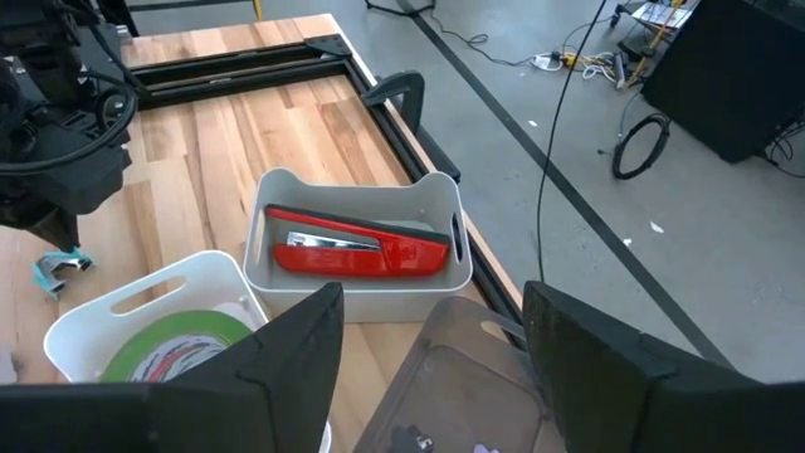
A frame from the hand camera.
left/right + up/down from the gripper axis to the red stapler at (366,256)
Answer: Go 1.7 inches left and 4.4 inches down.
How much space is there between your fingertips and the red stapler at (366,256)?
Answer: Estimated at 11.7 inches.
